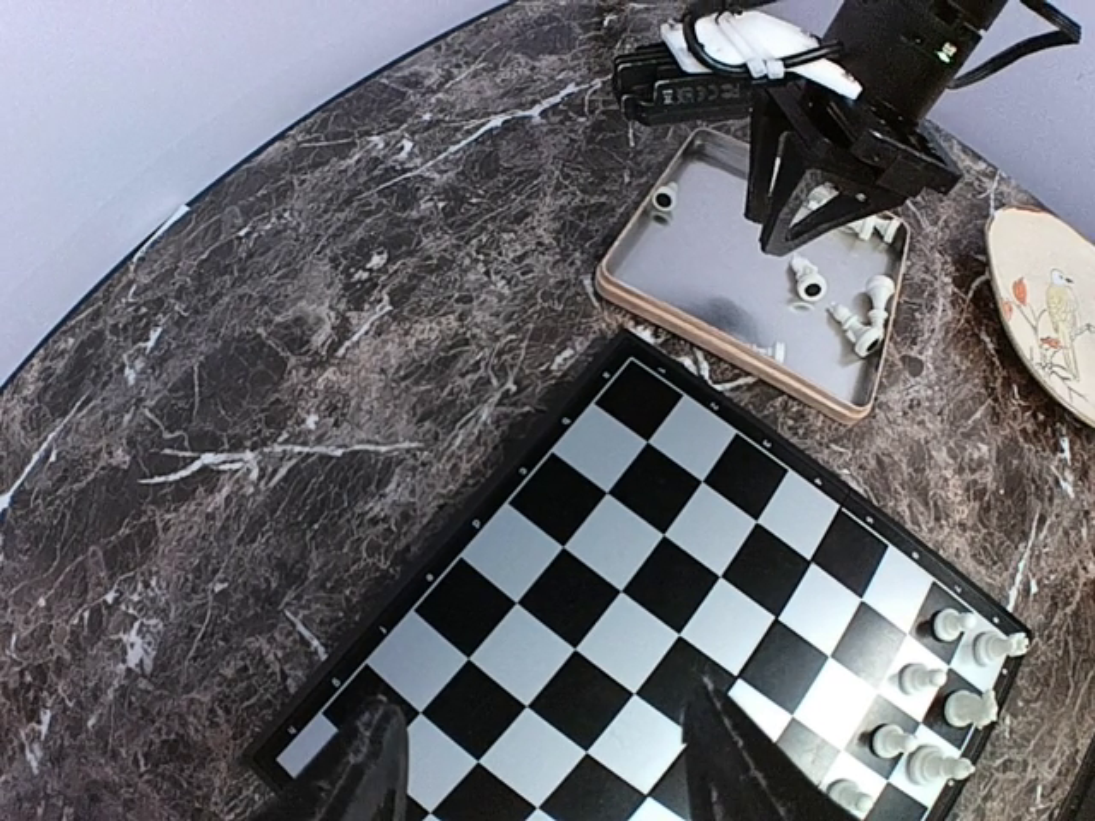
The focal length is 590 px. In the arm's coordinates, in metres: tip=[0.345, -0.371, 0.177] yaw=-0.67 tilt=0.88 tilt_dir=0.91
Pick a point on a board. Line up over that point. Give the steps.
Board: at (659, 546)
Spot straight below the gripper: (548, 702)
Gap right in the picture ≈ 0.050 m
Gap up in the picture ≈ 0.066 m
Picture right, in the arm's axes = (cos(yaw), sin(yaw)) = (cos(-0.67), sin(-0.67)) = (0.784, -0.621)
Picture up, in the arm's axes = (-sin(yaw), cos(yaw)) = (0.621, 0.784)
Move = gap right * picture right + gap up * picture up = 0.050 * (0.784, -0.621) + 0.066 * (0.621, 0.784) = (0.080, 0.021) m
Target = tip + move = (0.345, -0.371) + (0.080, 0.021) = (0.425, -0.350) m
Length of the move = sqrt(0.080^2 + 0.021^2) = 0.083 m
Lined up before moving (within 0.02 m)? 0.083 >= 0.02, so no
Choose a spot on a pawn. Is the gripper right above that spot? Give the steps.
Pawn: at (948, 625)
Spot straight below the gripper: (548, 702)
Gap right in the picture ≈ 0.191 m
Gap up in the picture ≈ 0.013 m
Picture right, in the arm's axes = (cos(yaw), sin(yaw)) = (cos(-0.67), sin(-0.67)) = (0.784, -0.621)
Picture up, in the arm's axes = (-sin(yaw), cos(yaw)) = (0.621, 0.784)
Move = gap right * picture right + gap up * picture up = 0.191 * (0.784, -0.621) + 0.013 * (0.621, 0.784) = (0.158, -0.108) m
Target = tip + move = (0.345, -0.371) + (0.158, -0.108) = (0.503, -0.479) m
Length of the move = sqrt(0.158^2 + (-0.108)^2) = 0.191 m
Lined up (within 0.02 m)? 0.191 >= 0.02, so no
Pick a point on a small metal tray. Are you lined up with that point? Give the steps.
Small metal tray: at (693, 272)
Spot straight below the gripper: (548, 702)
Gap right in the picture ≈ 0.089 m
Gap up in the picture ≈ 0.227 m
Picture right, in the arm's axes = (cos(yaw), sin(yaw)) = (cos(-0.67), sin(-0.67)) = (0.784, -0.621)
Picture up, in the arm's axes = (-sin(yaw), cos(yaw)) = (0.621, 0.784)
Move = gap right * picture right + gap up * picture up = 0.089 * (0.784, -0.621) + 0.227 * (0.621, 0.784) = (0.211, 0.123) m
Target = tip + move = (0.345, -0.371) + (0.211, 0.123) = (0.556, -0.248) m
Length of the move = sqrt(0.211^2 + 0.123^2) = 0.244 m
Lined up (within 0.02 m)? 0.244 >= 0.02, so no
